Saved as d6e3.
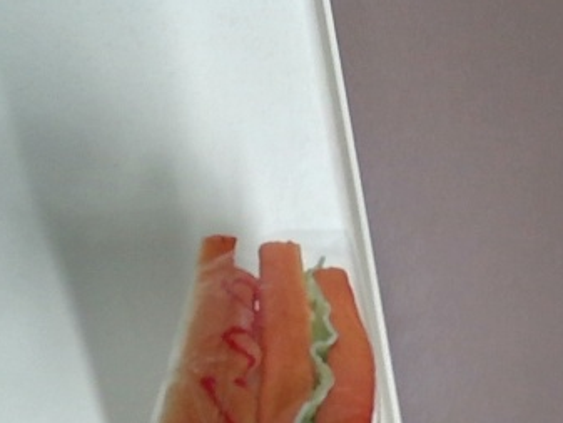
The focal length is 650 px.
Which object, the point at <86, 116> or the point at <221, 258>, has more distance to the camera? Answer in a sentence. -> The point at <86, 116>, it's more distant.
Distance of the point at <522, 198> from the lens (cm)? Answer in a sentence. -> I'd estimate 31.9 cm.
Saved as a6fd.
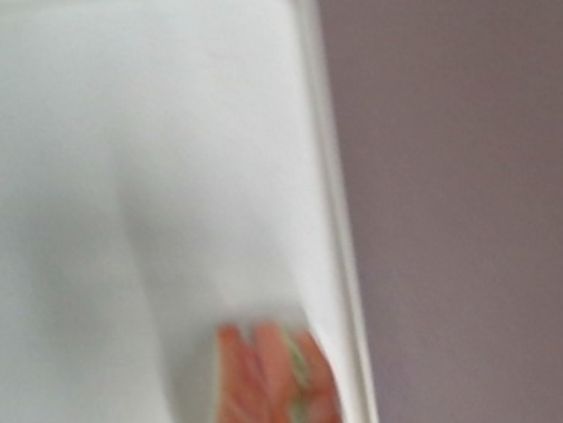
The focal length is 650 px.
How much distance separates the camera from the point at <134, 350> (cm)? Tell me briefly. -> Close to 29.8 cm.
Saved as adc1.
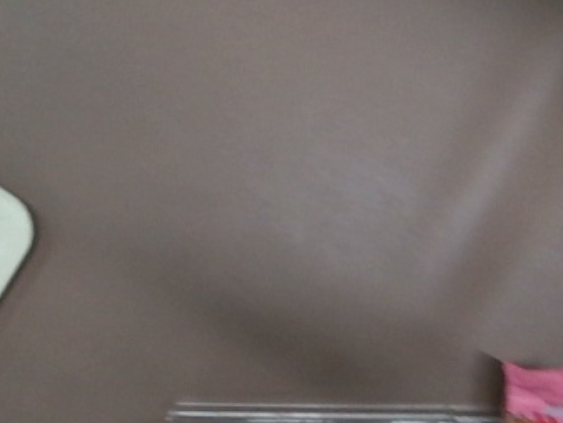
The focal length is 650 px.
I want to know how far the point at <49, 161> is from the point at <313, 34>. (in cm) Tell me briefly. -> 24.9 cm or so.
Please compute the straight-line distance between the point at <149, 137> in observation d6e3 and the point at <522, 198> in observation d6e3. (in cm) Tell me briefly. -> 18.3 cm or so.
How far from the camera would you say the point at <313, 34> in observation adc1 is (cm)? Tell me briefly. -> Maybe 54.9 cm.
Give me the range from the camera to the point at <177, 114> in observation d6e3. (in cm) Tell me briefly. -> Around 30.1 cm.
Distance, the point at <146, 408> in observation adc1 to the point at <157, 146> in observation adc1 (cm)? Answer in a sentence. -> It's about 22.3 cm.
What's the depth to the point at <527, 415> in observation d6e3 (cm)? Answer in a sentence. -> The point at <527, 415> in observation d6e3 sits about 31.9 cm away.
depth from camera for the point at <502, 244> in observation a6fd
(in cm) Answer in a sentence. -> The depth is 32.1 cm.
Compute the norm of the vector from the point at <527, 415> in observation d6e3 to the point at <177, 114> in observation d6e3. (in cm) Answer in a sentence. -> That's roughly 22.9 cm.
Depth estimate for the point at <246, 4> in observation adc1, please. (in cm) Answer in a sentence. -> I'd estimate 55.6 cm.
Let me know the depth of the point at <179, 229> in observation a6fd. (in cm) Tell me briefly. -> Approximately 30.7 cm.
